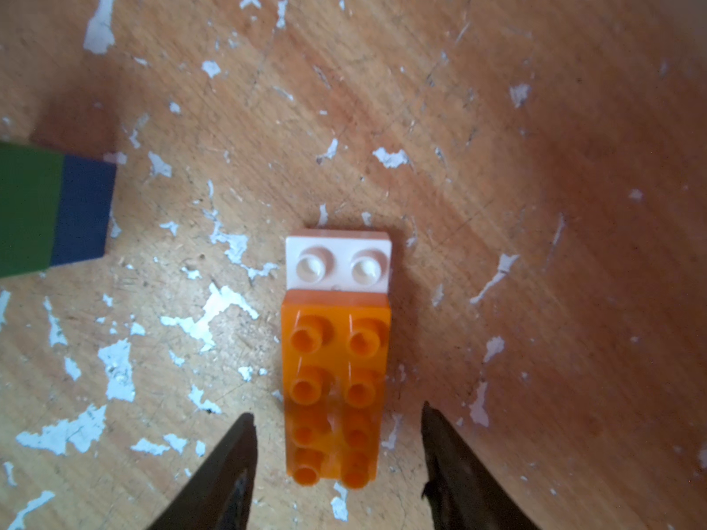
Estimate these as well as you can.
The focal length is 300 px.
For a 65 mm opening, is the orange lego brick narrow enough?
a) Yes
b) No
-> a
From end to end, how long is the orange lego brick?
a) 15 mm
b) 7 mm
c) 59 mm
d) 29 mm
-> c
